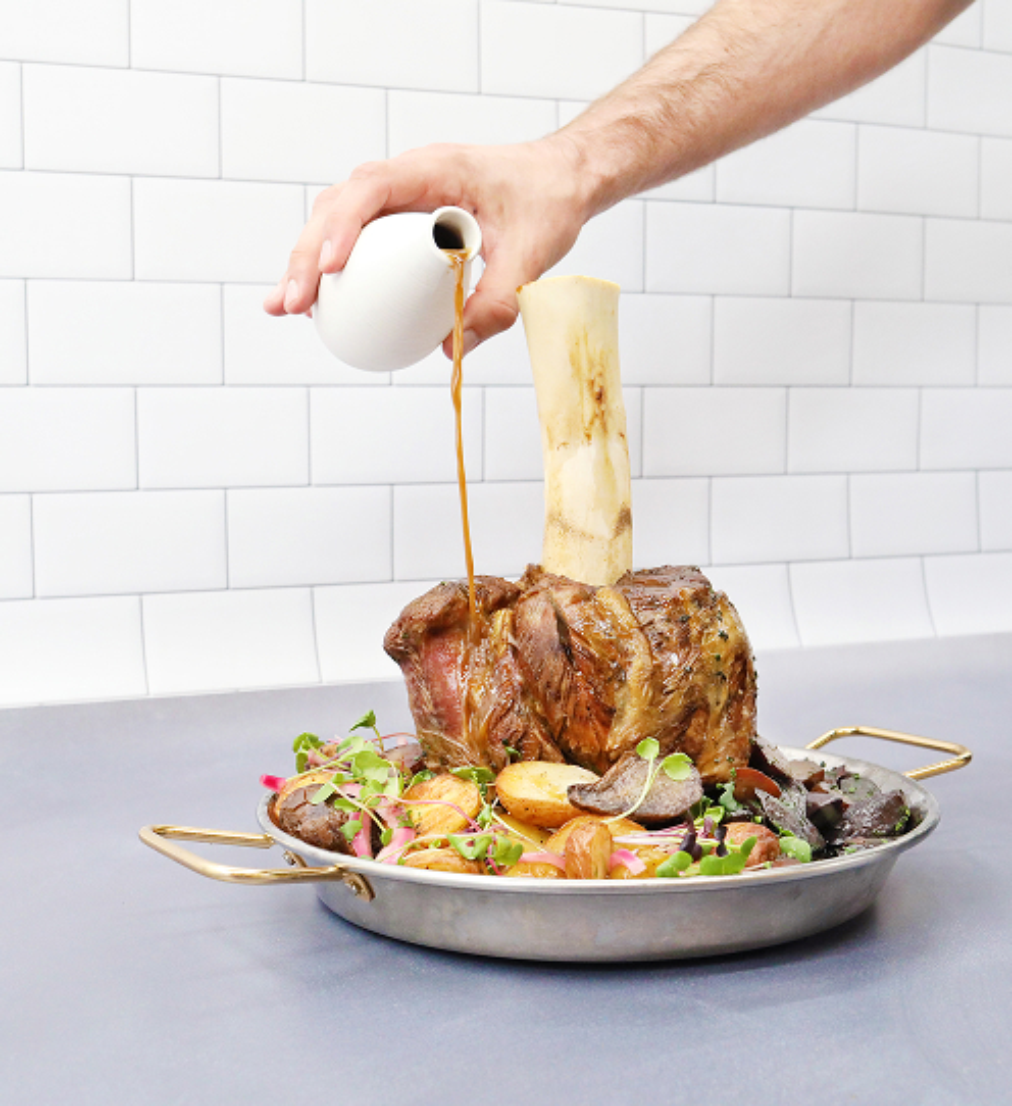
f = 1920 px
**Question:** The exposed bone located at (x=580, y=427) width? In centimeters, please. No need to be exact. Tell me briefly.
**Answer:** I'd put it at 4 cm.

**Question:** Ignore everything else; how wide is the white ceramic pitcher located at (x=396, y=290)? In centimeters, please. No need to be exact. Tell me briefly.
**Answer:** 6 cm or so.

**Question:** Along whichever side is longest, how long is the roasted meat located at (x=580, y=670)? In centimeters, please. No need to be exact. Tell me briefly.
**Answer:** It measures roughly 18 cm.

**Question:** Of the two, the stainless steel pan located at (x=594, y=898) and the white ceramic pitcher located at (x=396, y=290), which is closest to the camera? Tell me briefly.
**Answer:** The stainless steel pan, it seems.

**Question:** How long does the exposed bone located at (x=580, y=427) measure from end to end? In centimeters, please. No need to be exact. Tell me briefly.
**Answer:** Probably 16 cm.

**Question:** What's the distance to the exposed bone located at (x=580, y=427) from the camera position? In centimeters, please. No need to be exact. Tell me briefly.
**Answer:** The depth is 100 cm.

